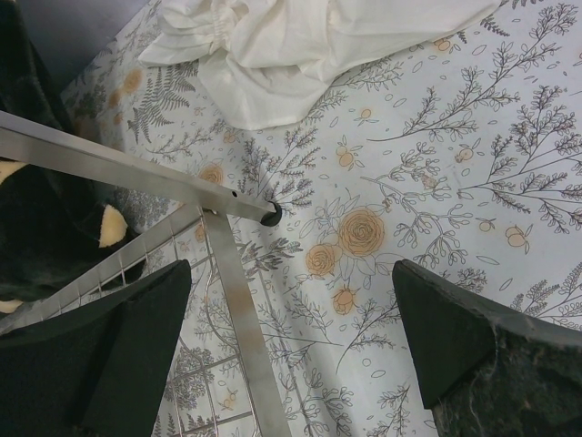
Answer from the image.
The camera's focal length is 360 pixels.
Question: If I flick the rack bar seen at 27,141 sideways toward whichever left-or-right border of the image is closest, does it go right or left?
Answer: left

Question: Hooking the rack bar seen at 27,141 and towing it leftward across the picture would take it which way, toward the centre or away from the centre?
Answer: away from the centre

